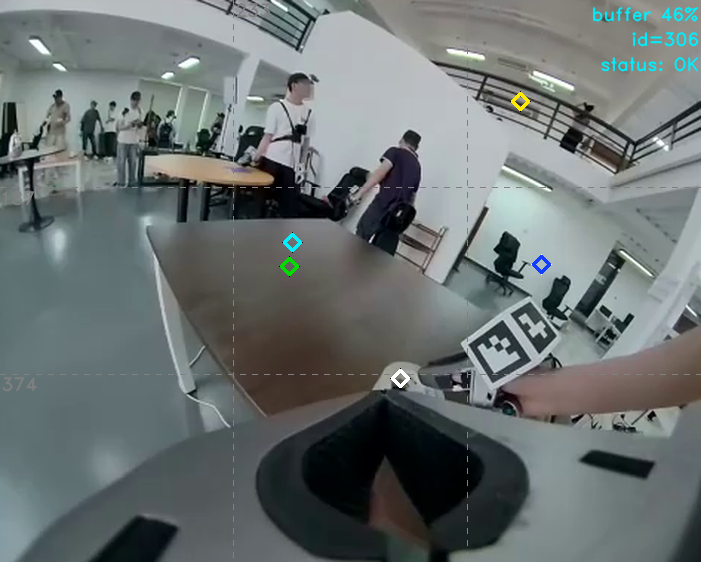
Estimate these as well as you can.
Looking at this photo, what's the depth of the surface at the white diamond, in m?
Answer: Maybe 0.35 m.
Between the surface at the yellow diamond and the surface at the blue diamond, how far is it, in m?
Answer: 3.52 m or so.
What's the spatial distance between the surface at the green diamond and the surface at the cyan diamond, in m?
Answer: About 0.17 m, straight-line.
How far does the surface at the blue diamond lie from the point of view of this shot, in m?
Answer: The surface at the blue diamond sits about 3.99 m away.
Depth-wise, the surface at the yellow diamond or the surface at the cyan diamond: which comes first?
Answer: The surface at the cyan diamond.
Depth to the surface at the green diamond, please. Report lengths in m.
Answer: Roughly 0.62 m.
